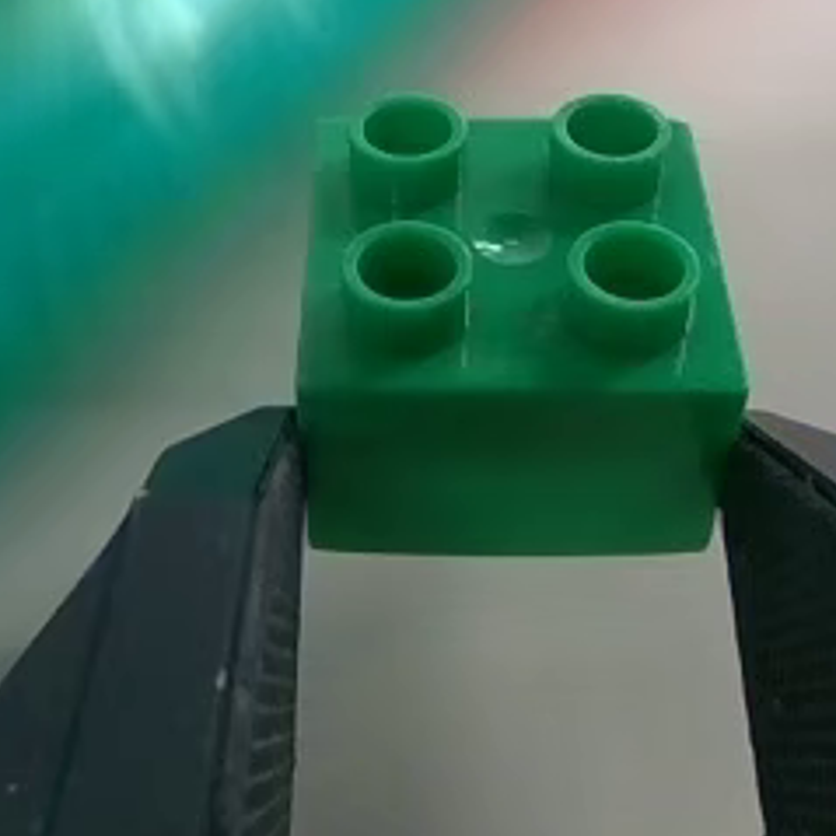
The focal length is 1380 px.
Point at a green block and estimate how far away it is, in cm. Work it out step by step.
Pixel: (522, 334)
Edges: (302, 325), (736, 325)
Span in the image = 736 − 302 = 434 px
Actual span ≈ 3.2 cm
Depth = focal length × actual span ÷ span in the image = 1380 × 3.2 ÷ 434 = 10.2 cm
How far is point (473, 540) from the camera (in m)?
0.108
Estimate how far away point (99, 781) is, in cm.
6.4
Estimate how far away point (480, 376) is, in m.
0.097
